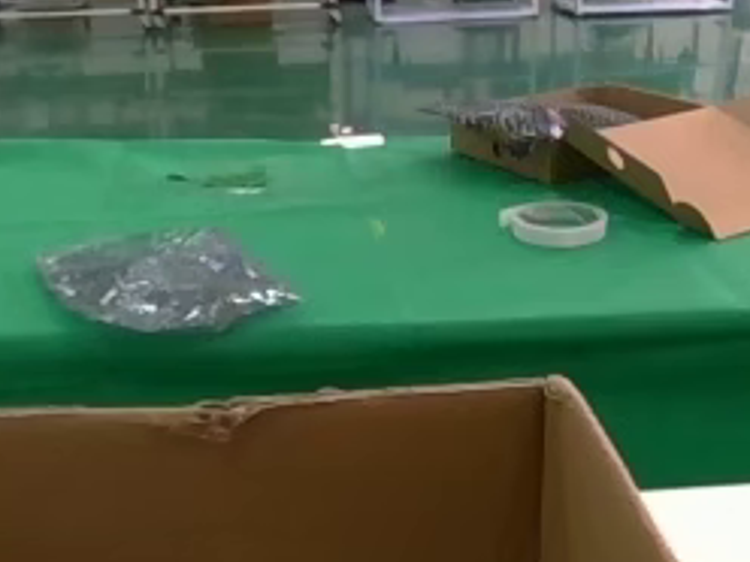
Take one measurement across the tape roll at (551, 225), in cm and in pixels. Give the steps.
Real size: about 9.4 cm
Edge pixels: (500, 225), (606, 225)
Size in pixels = 606 - 500 = 106 px
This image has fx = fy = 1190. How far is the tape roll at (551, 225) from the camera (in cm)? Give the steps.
Depth = focal length * real size / size in pixels = 1190 * 9.4 / 106 = 105.5 cm
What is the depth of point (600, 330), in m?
0.888
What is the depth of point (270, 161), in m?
1.319
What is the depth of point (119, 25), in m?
6.672
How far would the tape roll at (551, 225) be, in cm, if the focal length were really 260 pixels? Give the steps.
Depth = focal length * real size / size in pixels = 260 * 9.4 / 106 = 23.1 cm
